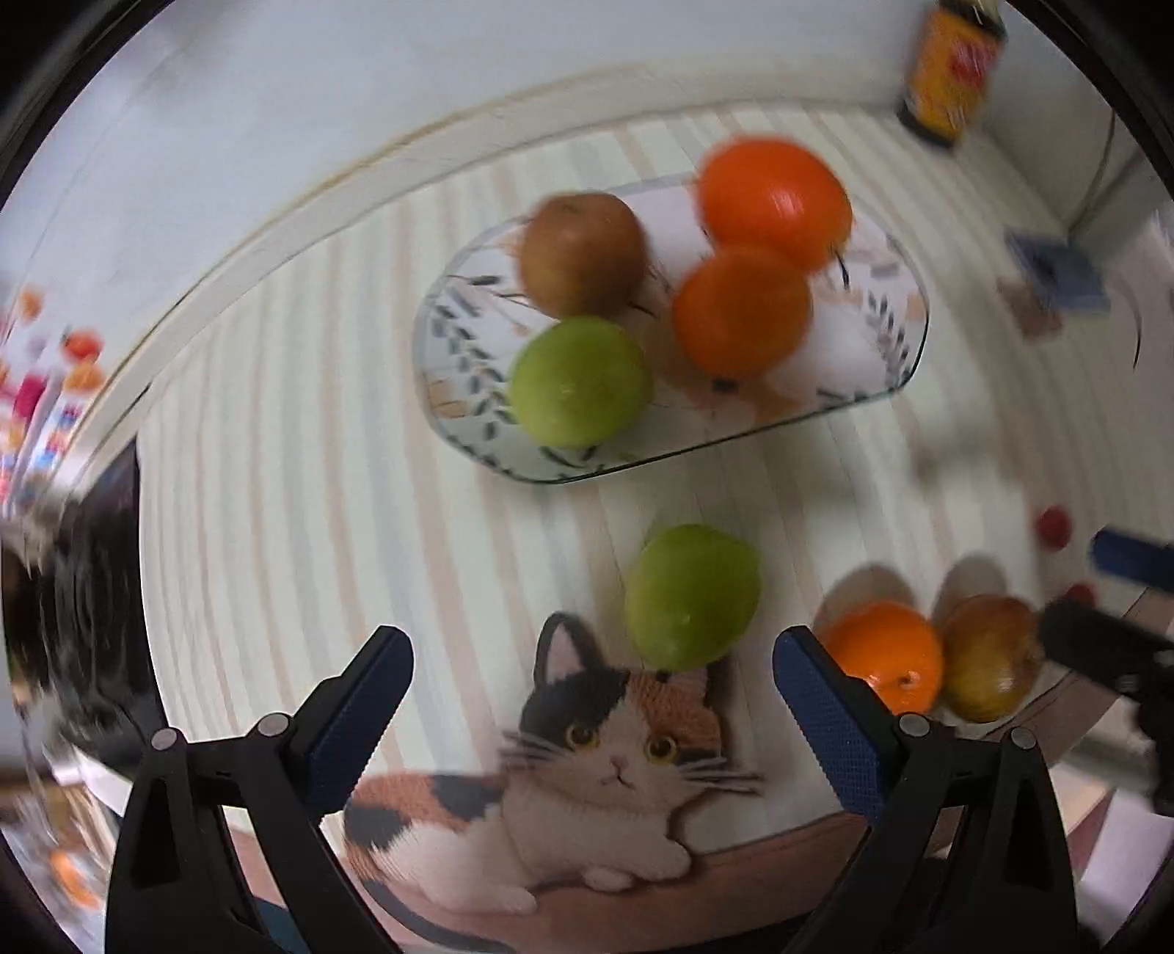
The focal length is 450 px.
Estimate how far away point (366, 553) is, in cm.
23.2
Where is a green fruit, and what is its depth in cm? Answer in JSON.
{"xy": [695, 588], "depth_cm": 16.0}
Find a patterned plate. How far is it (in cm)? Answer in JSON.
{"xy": [862, 349], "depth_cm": 19.7}
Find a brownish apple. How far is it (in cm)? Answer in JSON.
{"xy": [585, 249], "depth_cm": 17.2}
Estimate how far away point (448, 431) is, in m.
0.203
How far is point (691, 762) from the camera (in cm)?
18.9
